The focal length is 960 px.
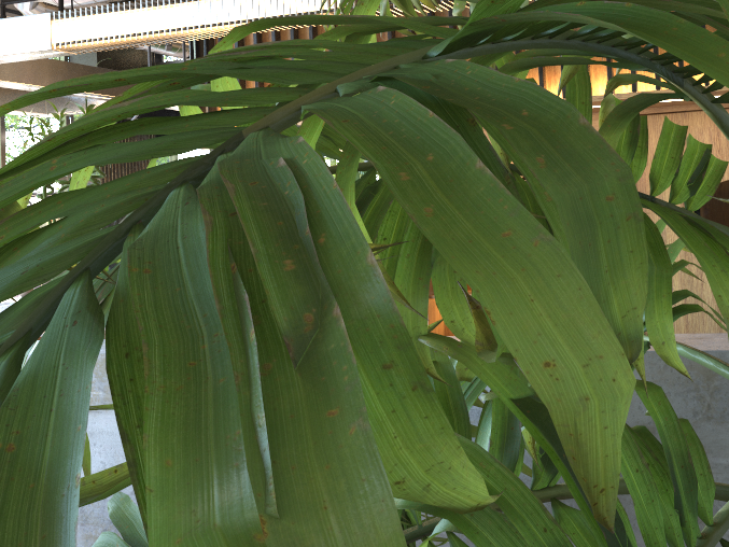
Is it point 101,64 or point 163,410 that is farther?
point 101,64

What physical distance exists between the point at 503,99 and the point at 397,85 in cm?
7

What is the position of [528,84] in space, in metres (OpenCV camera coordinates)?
(0.07, -0.08, 0.41)

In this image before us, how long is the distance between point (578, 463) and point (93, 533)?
3226 millimetres

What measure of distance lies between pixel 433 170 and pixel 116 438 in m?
3.05

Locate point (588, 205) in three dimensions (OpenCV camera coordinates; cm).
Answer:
(9, -3, 36)

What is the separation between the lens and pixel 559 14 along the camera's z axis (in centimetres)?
46

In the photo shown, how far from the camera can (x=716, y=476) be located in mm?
2519

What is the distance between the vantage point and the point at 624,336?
41cm

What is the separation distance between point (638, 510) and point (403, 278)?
13.0 inches

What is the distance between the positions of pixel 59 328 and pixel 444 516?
0.54 m

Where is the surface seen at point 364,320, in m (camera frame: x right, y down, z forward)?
(0.00, 0.01, 0.31)

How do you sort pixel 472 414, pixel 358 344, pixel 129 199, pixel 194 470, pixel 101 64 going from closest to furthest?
pixel 194 470
pixel 358 344
pixel 129 199
pixel 472 414
pixel 101 64

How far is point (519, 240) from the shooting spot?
322 millimetres

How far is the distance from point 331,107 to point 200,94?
136 millimetres

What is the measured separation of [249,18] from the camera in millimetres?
3463

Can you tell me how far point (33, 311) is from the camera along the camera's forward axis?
40cm

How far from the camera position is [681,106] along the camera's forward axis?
14.3 feet

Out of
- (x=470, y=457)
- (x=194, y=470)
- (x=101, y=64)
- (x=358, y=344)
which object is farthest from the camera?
(x=101, y=64)

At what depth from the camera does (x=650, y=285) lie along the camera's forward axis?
3.62 ft

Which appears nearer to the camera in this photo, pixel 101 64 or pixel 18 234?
pixel 18 234

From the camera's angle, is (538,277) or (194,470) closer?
(194,470)

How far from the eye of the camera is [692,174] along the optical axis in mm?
1324
